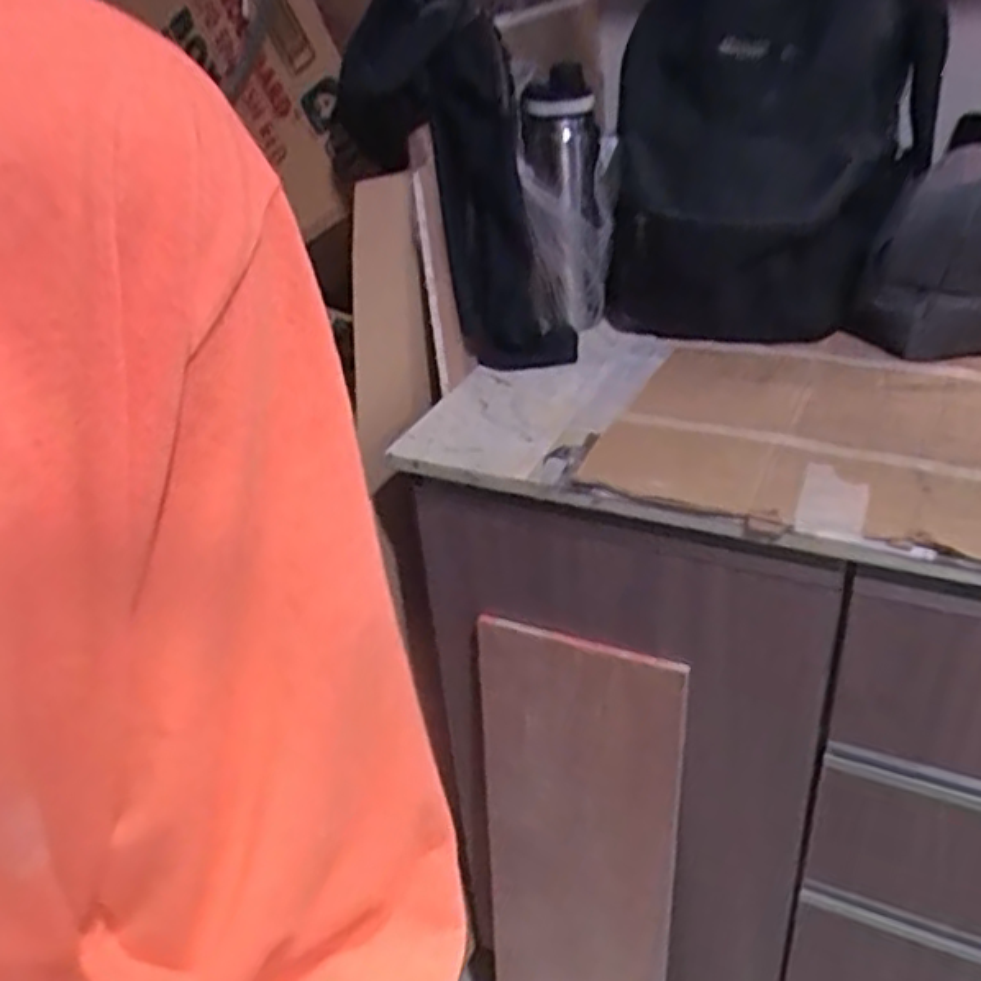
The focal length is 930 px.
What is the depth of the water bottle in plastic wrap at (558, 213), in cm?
98.2
